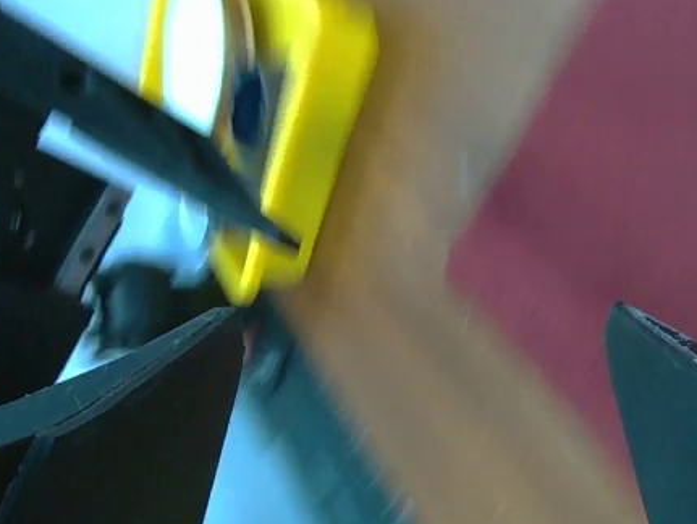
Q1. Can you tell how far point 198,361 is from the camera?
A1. 4.9 inches

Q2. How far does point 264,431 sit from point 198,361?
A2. 21.7 inches

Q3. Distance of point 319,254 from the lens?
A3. 21.5 inches

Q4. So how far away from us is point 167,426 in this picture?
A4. 4.4 inches

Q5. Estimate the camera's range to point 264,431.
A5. 25.7 inches

